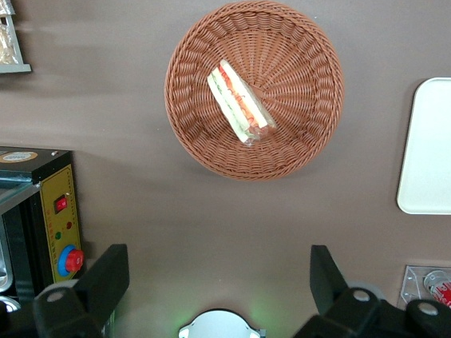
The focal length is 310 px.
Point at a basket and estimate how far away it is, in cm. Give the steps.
Pixel: (277, 49)
Edges: (165, 90), (343, 90)
Apparent span = 343 - 165 = 178 px
True span: about 29.0 cm
Distance = focal length * true span / apparent span = 310 * 29.0 / 178 = 50.5 cm
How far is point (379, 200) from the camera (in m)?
0.62
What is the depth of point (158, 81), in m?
0.56
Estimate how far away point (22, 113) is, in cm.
58.2
